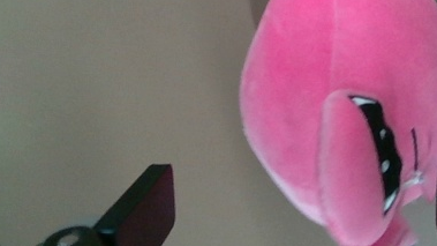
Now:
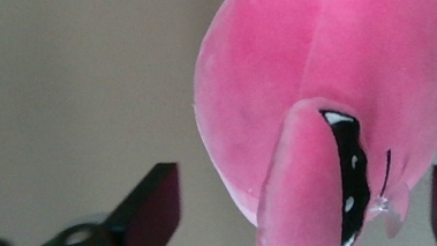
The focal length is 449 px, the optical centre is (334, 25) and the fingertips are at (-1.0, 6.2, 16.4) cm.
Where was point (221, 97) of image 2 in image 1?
[268, 113]
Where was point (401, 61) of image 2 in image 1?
[408, 54]
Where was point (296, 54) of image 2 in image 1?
[322, 64]
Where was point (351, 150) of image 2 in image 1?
[378, 125]
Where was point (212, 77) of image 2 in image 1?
[257, 99]
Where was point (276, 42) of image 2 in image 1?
[303, 58]
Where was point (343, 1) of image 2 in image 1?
[351, 16]
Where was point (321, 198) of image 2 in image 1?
[360, 157]
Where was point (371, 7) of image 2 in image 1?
[375, 15]
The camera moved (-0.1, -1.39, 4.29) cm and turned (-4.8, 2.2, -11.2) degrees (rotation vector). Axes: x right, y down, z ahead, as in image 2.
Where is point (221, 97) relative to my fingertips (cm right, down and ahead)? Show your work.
In image 1: (268, 113)
Lens distortion: small
With the camera's turn undone = (268, 113) rotated by (4.8, -2.2, 11.2) degrees = (239, 59)
Parallax in y = 59 − 97 = -38 px
Pixels from centre = 59 − 25 = 34 px
Depth = (focal length × move down − pixels from centre × move ahead) / parallax = (449 × (-1.39) − 34 × 4.29) / (-38) = (-624.11 − 145.86) / (-38) = -769.97 / (-38) = 20.3 cm
Right of the camera = (x − centre x) × depth / focal length = (221 − 334) × 20.3 / 449 = -5.1 cm
Down from the camera = (y − centre y) × depth / focal length = (97 − 25) × 20.3 / 449 = 3.3 cm
From the fingertips = (right, down, depth) − fingertips = (-5.1, 3.3, 20.3) − (-1.0, 6.2, 16.4) = (-4.1, -2.9, 3.9) cm
Between the fingers? no
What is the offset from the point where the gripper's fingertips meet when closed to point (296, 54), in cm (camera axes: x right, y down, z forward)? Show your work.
In image 1: (322, 64)
Lens distortion: small
With the camera's turn undone = (322, 64) rotated by (4.8, -2.2, 11.2) degrees = (301, 22)
Parallax in y = 22 − 54 = -32 px
Pixels from centre = 22 − 25 = -3 px
Depth = (focal length × move down − pixels from centre × move ahead) / parallax = (449 × (-1.39) − (-3) × 4.29) / (-32) = (-624.11 − (-12.87)) / (-32) = -611.24 / (-32) = 19.1 cm
Right of the camera = (x − centre x) × depth / focal length = (296 − 334) × 19.1 / 449 = -1.6 cm
Down from the camera = (y − centre y) × depth / focal length = (54 − 25) × 19.1 / 449 = 1.2 cm
From the fingertips = (right, down, depth) − fingertips = (-1.6, 1.2, 19.1) − (-1.0, 6.2, 16.4) = (-0.6, -5.0, 2.7) cm
Between the fingers? no
